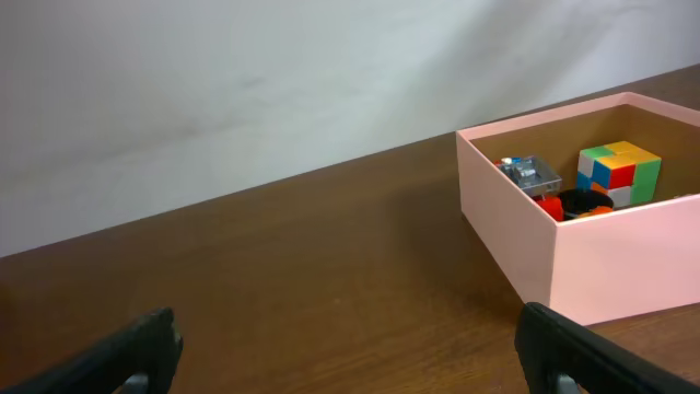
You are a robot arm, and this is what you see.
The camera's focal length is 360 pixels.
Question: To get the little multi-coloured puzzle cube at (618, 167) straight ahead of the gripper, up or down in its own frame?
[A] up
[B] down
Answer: B

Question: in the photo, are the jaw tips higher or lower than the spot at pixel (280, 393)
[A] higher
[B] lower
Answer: A

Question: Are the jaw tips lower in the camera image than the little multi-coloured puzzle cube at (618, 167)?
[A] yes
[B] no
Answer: A

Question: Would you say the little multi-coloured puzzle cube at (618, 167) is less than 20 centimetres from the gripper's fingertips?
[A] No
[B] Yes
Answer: A

